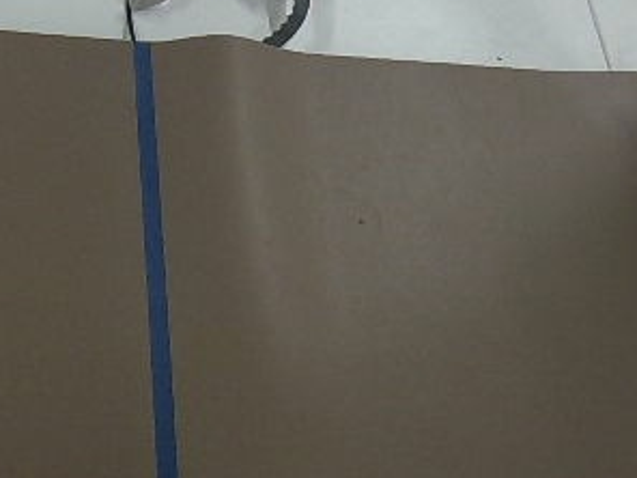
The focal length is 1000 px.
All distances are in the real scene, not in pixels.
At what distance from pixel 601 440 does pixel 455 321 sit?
0.331 ft

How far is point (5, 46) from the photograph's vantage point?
55.5 cm

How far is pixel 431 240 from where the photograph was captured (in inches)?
22.75

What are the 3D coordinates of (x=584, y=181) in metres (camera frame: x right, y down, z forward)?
(0.165, -0.036, 0.632)

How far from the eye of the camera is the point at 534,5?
84.9 centimetres

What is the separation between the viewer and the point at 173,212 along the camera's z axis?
0.54 metres

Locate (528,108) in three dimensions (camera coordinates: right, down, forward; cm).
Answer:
(13.3, -8.3, 64.5)

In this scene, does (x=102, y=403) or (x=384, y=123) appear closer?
(x=102, y=403)

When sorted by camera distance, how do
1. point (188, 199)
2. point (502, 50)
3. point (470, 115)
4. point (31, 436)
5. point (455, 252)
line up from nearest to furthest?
point (31, 436)
point (188, 199)
point (455, 252)
point (470, 115)
point (502, 50)

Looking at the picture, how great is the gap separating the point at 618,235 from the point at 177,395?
0.29m

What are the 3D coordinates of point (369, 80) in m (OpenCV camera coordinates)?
(0.031, -0.097, 0.619)

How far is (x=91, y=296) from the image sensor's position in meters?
0.50

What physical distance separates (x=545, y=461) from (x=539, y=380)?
0.151 ft

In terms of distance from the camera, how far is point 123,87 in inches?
22.24

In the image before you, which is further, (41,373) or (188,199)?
(188,199)

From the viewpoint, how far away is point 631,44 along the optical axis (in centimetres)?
85.9

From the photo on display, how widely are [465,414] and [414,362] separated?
0.125 ft

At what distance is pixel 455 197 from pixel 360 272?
0.08 m

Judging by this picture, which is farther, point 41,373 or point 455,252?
point 455,252

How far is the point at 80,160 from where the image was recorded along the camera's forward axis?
536 millimetres

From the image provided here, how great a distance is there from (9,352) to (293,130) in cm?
20.9

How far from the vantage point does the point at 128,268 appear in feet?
1.69

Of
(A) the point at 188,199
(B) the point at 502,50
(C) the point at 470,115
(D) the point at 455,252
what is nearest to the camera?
(A) the point at 188,199
